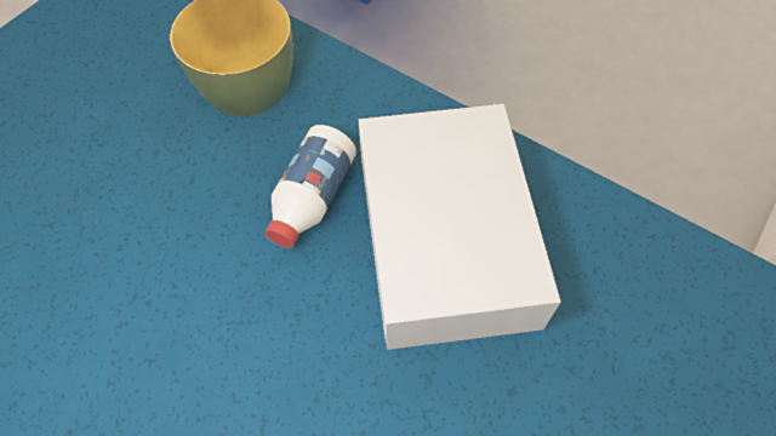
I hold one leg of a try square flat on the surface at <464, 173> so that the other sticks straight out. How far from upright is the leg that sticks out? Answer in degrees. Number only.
0
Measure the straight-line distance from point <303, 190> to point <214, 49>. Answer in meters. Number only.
0.261
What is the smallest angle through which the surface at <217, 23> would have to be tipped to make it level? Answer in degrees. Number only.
82
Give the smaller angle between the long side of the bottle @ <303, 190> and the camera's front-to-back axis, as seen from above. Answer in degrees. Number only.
23
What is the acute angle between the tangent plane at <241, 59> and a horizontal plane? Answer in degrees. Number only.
1
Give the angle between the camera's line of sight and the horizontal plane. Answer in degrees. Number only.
60
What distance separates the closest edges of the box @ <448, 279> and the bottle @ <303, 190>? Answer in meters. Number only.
0.006
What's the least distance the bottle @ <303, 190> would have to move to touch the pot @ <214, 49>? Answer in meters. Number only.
0.070
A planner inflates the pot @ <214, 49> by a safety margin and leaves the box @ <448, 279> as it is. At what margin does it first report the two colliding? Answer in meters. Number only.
0.116
